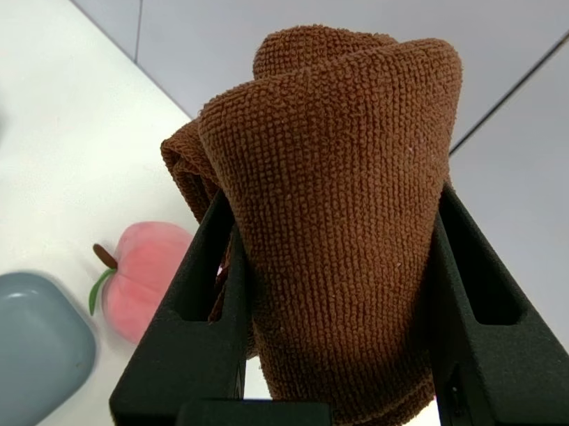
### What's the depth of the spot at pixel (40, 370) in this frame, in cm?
41.6 cm

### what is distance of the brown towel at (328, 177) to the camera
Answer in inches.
3.1 in

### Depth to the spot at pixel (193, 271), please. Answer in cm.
8.8 cm

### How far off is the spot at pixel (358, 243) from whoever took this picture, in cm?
8.2 cm

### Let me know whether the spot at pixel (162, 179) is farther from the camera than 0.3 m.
yes

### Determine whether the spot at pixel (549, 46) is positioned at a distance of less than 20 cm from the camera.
no

